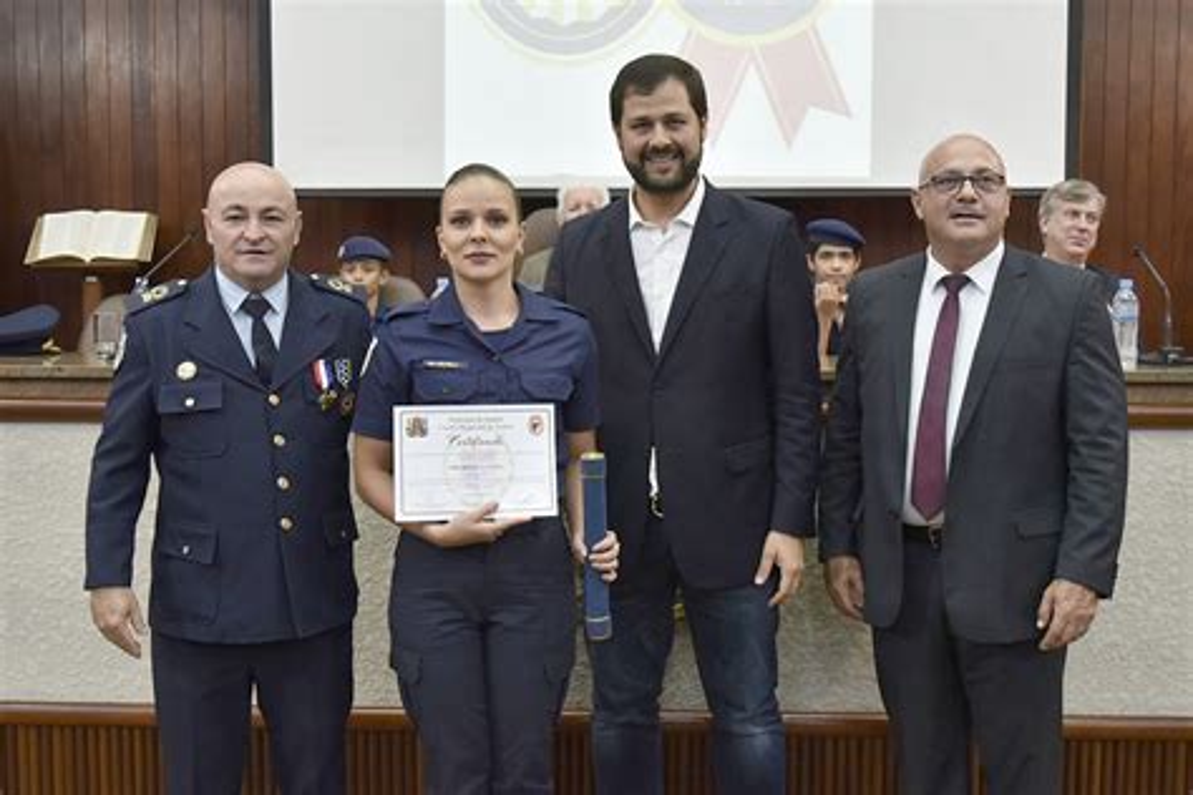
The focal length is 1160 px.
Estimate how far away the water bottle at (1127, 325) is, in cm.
366.8
